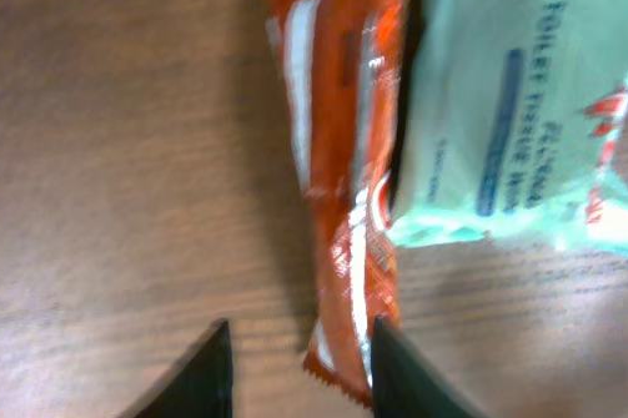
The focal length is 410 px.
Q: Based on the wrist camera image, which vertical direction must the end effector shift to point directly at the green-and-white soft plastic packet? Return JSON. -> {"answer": "up"}
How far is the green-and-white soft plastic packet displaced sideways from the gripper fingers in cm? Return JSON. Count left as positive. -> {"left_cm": -6}
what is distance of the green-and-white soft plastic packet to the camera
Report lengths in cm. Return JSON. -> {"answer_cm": 10}
